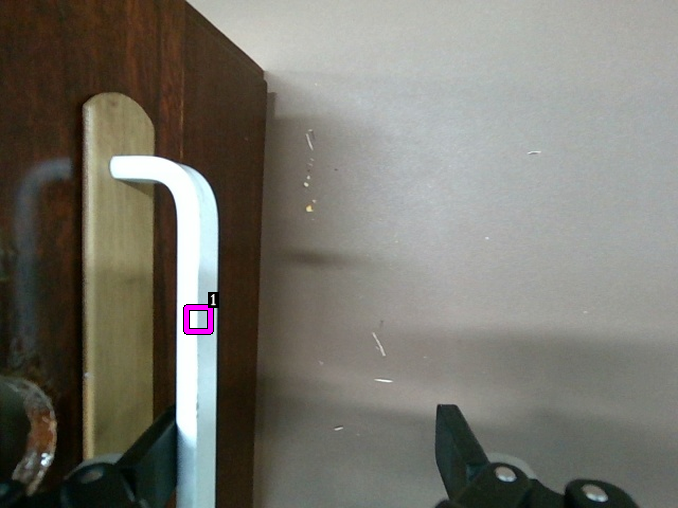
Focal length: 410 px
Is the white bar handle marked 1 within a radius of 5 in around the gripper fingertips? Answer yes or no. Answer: yes
